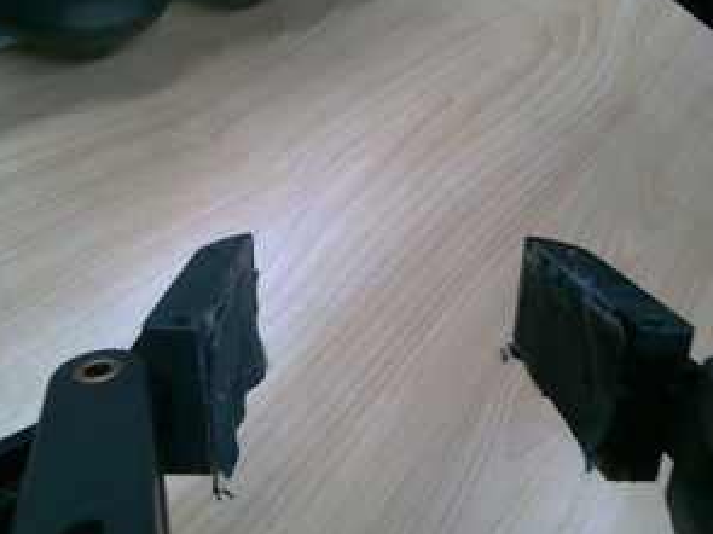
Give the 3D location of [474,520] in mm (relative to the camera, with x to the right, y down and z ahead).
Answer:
(41, 89, 185)

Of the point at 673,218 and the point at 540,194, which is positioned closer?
the point at 540,194

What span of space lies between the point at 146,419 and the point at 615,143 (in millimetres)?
348

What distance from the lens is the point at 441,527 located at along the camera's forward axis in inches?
7.07

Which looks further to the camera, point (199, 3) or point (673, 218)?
point (673, 218)

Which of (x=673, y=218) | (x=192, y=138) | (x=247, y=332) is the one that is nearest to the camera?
(x=247, y=332)

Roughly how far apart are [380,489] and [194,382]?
0.415ft

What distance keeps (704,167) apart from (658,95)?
0.066 m

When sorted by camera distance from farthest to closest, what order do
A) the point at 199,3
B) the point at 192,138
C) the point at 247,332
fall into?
the point at 199,3 > the point at 192,138 > the point at 247,332

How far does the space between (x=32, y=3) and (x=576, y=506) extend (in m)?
0.275

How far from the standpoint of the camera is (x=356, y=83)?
277mm

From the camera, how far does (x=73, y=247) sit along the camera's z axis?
0.181 meters

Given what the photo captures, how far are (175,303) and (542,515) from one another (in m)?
0.175

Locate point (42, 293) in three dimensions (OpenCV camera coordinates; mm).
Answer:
(-104, 9, 169)

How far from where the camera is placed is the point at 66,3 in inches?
7.26

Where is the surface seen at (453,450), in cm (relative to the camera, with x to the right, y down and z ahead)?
(3.6, 6.8, 19.5)

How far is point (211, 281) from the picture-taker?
8.3 centimetres

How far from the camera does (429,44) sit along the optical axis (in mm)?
319

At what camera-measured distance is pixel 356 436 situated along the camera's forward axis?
0.184 meters

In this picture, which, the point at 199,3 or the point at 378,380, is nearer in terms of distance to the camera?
the point at 378,380

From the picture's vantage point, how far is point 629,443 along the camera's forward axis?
76 mm

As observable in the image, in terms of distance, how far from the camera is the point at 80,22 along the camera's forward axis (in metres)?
0.187
